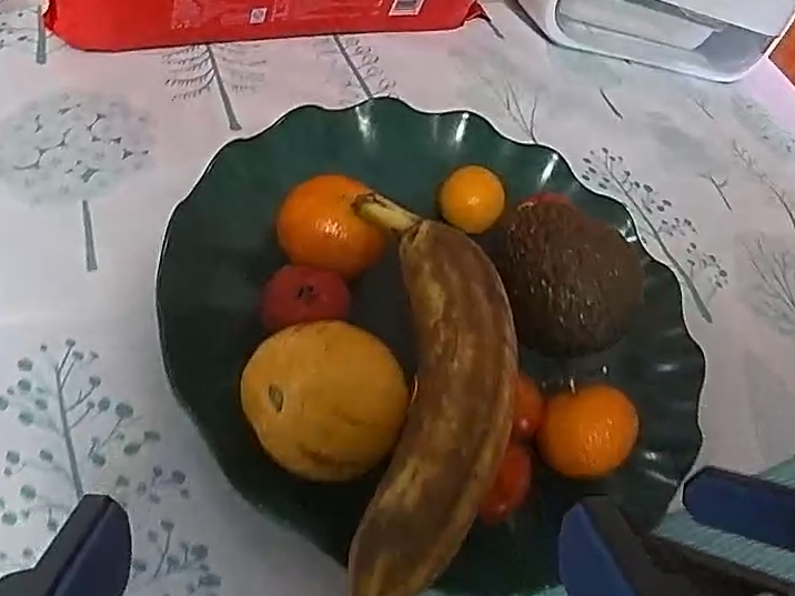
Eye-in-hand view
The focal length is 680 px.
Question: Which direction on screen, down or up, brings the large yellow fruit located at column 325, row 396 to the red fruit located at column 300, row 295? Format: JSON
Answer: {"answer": "up"}

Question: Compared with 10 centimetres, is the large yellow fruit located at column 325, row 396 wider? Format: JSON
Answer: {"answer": false}

